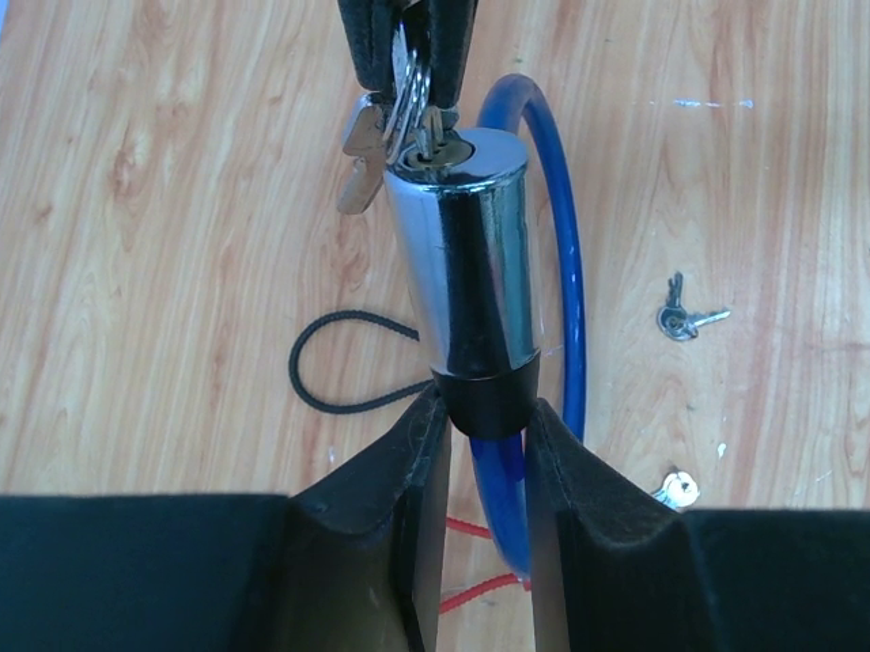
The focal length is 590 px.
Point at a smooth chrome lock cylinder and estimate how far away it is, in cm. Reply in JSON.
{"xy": [456, 193], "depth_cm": 8.6}
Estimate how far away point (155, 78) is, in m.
0.418
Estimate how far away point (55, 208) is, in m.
0.422
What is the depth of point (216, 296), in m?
0.381
